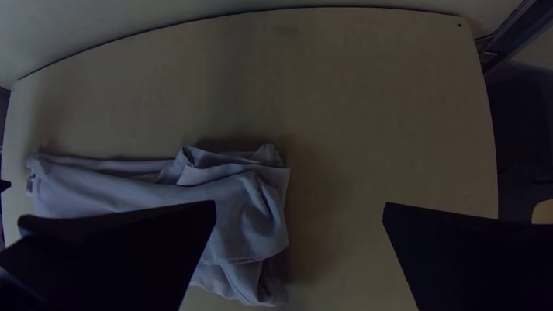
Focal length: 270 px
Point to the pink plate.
no pink plate in view
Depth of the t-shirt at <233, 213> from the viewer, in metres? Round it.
approximately 0.30 m
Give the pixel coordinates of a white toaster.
not in the image
